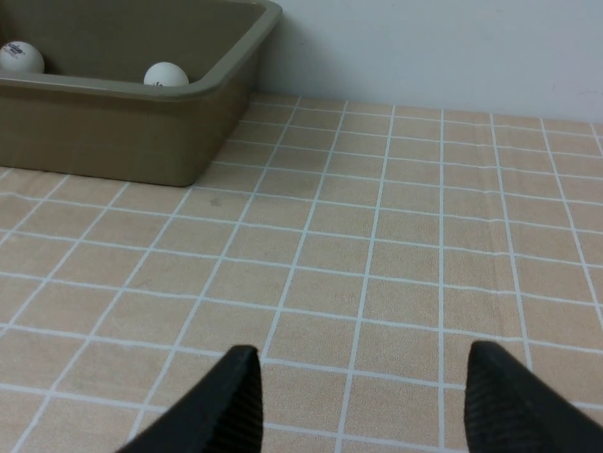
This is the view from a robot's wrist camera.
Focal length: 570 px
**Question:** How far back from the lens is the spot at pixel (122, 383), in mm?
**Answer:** Along the camera's viewing axis, the spot at pixel (122, 383) is 297 millimetres out.

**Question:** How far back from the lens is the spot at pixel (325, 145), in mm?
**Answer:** Along the camera's viewing axis, the spot at pixel (325, 145) is 506 millimetres out.

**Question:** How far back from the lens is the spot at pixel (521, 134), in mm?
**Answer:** Along the camera's viewing axis, the spot at pixel (521, 134) is 522 millimetres out.

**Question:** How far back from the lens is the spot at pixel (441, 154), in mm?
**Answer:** Along the camera's viewing axis, the spot at pixel (441, 154) is 492 millimetres out.

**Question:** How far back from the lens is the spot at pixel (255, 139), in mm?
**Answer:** Along the camera's viewing axis, the spot at pixel (255, 139) is 513 millimetres out.

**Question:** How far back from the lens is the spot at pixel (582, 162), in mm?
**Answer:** Along the camera's viewing axis, the spot at pixel (582, 162) is 483 millimetres out.

